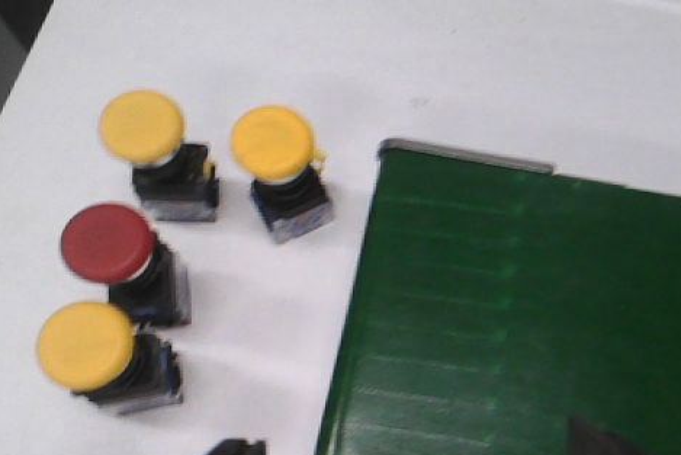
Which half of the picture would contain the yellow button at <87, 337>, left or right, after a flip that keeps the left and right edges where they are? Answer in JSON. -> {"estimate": "left"}
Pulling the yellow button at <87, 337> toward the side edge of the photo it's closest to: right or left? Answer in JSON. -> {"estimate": "left"}
